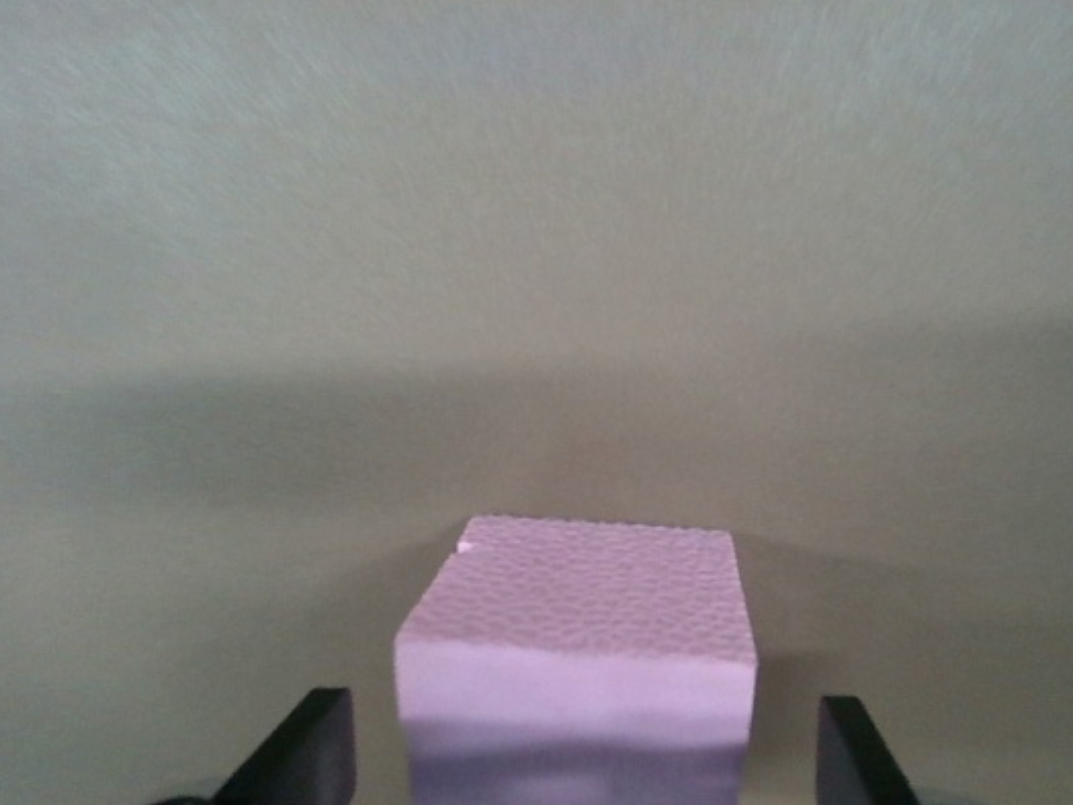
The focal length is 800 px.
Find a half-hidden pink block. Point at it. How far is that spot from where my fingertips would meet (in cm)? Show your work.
Where the fingertips would meet: at (587, 737), depth ≈ 16.4 cm
Half-hidden pink block: at (578, 664), depth ≈ 12.2 cm
Forward = object depth - fingertip depth = 12.2 - 16.4 = -4.2 cm
Right of the fingertips ≈ 0.1 cm
Down from the fingertips ≈ -2.7 cm
Straight-line distance = sqrt(forward^2 + right^2 + down^2) = sqrt((-4.2)^2 + 0.1^2 + (-2.7)^2) = 5.0 cm
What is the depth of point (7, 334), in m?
0.17
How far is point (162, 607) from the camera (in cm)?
19.0
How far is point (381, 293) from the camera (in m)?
0.17
